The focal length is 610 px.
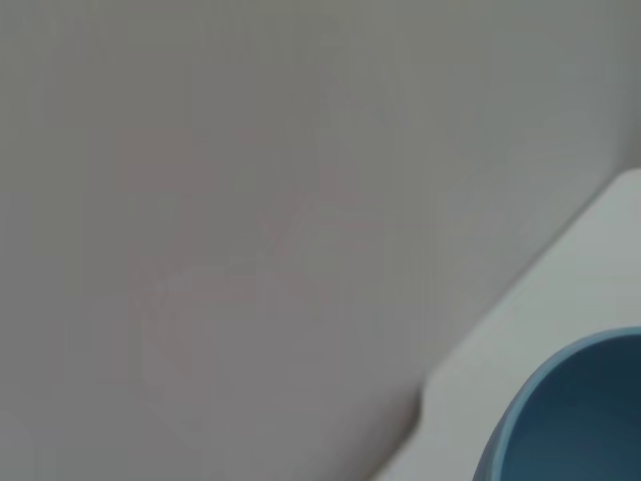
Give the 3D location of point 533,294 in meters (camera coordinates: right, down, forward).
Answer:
(0.190, 0.044, 0.530)

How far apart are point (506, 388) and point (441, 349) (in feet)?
0.175

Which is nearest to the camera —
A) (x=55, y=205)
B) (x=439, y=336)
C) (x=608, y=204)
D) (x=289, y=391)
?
(x=55, y=205)

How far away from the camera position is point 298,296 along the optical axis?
35.9 cm

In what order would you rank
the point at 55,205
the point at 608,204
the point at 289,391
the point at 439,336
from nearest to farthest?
the point at 55,205 → the point at 289,391 → the point at 439,336 → the point at 608,204

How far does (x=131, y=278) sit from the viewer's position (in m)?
0.284

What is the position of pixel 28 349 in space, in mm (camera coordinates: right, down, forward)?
(-119, 44, 258)

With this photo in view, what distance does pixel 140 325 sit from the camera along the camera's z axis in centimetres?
29.1

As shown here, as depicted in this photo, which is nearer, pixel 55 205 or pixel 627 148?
pixel 55 205

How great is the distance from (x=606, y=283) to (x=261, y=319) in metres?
0.323

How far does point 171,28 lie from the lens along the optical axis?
0.276 m

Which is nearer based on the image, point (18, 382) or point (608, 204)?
point (18, 382)

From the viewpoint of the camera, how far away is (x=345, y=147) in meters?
0.365

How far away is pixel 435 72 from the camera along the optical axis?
41.0 centimetres

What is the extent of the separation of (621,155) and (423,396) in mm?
367

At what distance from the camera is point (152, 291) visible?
292 mm

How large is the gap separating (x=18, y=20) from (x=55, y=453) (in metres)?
0.182

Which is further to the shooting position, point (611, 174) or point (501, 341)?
point (611, 174)

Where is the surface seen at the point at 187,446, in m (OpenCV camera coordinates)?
(-0.066, 0.106, 0.320)

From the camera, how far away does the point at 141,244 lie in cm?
28.4

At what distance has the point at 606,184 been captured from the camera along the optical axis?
2.076 ft

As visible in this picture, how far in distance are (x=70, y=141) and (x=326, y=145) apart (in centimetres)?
14.7
